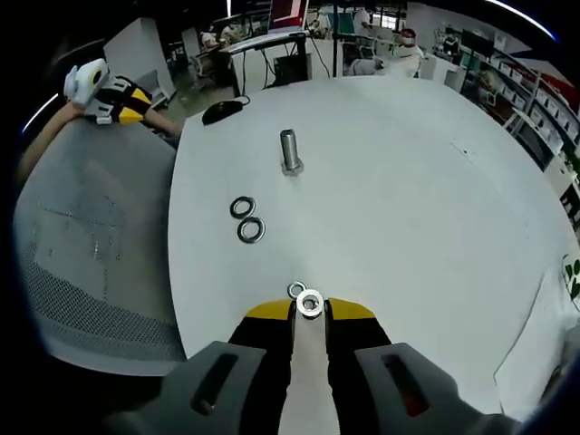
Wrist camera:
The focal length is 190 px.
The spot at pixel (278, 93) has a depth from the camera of 469 mm.
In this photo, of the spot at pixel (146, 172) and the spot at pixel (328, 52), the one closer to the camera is the spot at pixel (146, 172).
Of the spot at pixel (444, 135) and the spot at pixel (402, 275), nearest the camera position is the spot at pixel (402, 275).
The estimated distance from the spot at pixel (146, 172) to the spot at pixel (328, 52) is 2258 mm.
